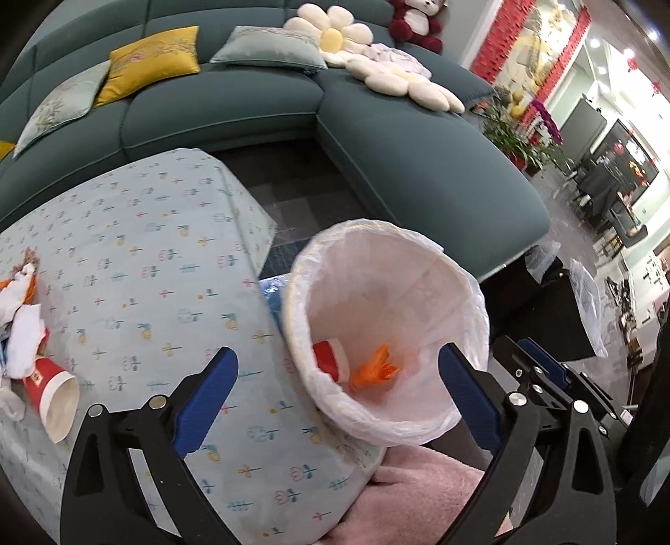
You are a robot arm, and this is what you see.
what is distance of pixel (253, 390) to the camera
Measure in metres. 0.214m
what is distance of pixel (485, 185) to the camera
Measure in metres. 0.620m
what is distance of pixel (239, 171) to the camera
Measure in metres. 0.986m
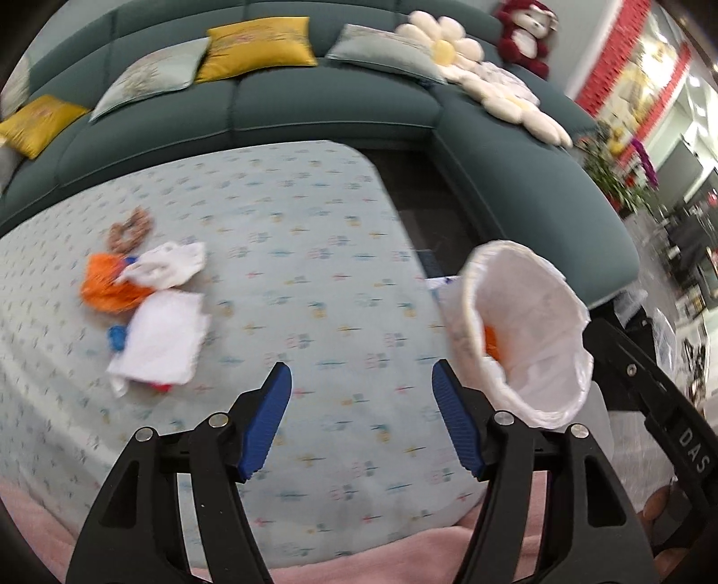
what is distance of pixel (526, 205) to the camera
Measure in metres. 0.584m
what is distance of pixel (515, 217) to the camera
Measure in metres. 0.603m
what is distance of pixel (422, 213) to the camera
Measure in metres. 1.053m
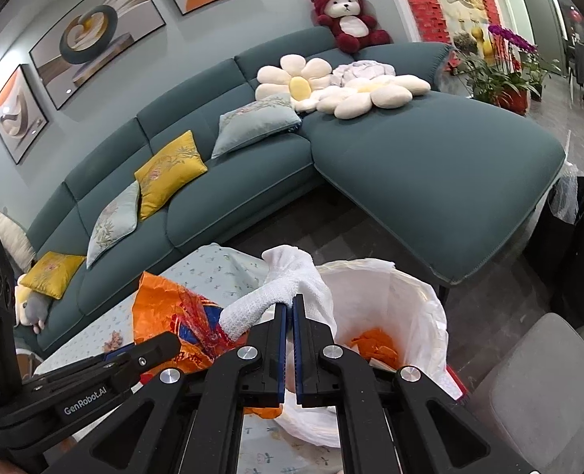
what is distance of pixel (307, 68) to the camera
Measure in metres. 1.259m
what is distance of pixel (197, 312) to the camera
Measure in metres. 0.179m
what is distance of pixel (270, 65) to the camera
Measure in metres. 1.269m
